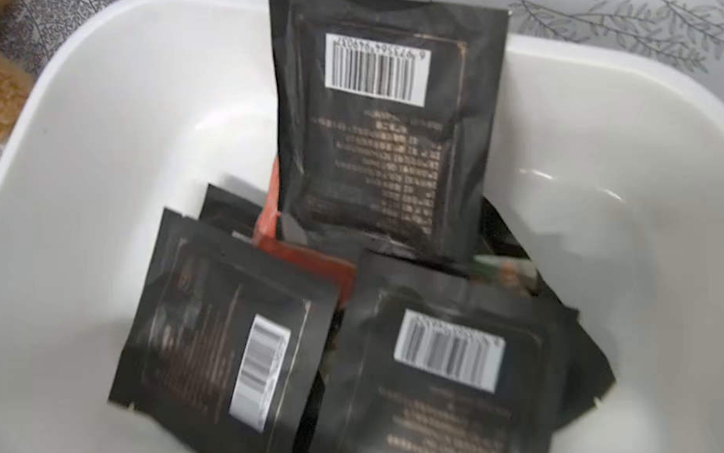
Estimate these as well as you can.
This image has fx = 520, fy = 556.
Hey, which is nearer the camera, the spot at pixel (610, 111) or the storage box @ (50, 236)? Answer in JSON.
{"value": "spot at pixel (610, 111)"}
Guess how far the spot at pixel (207, 137) is from the lens. Measure in mm. Answer in JSON.
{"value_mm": 250}
Depth estimate for the spot at pixel (617, 135), please. Measure in mm. Answer in JSON.
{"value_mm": 160}
I need to know: is the spot at pixel (678, 128) over 300 millimeters from the camera? Answer in JSON.
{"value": false}
Is the distance from the camera to the spot at pixel (125, 19) smaller than the distance from the camera to the spot at pixel (658, 446)? Answer in JSON.
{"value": false}
